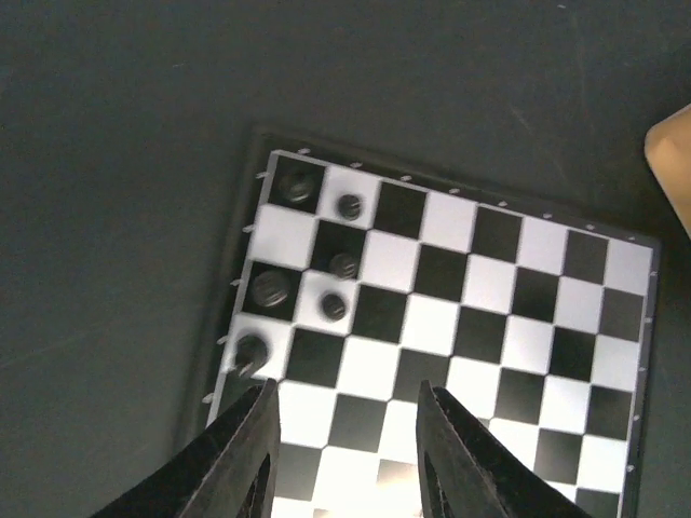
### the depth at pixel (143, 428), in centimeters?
Around 23.4 centimeters.

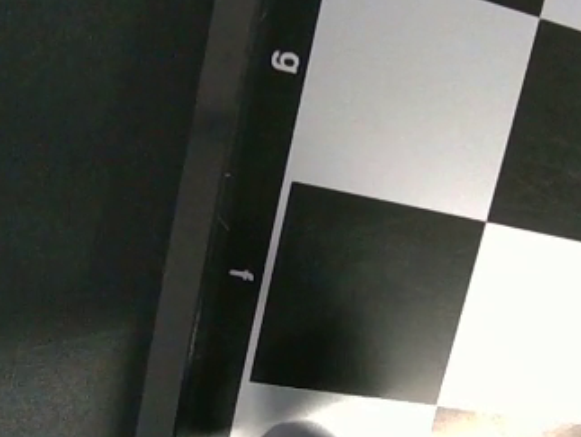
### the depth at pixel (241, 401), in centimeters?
Around 10.8 centimeters.

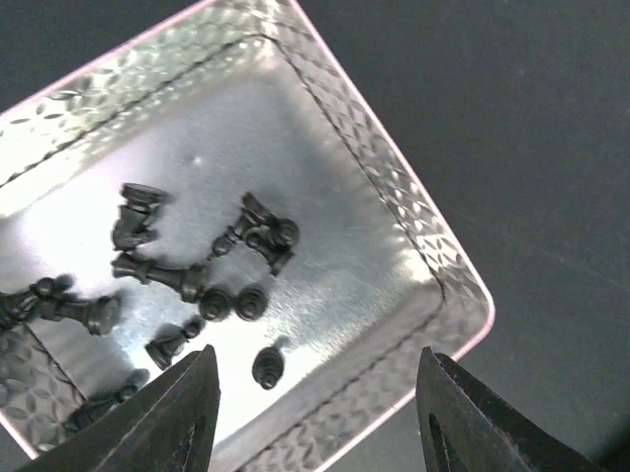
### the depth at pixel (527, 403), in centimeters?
Around 21.8 centimeters.

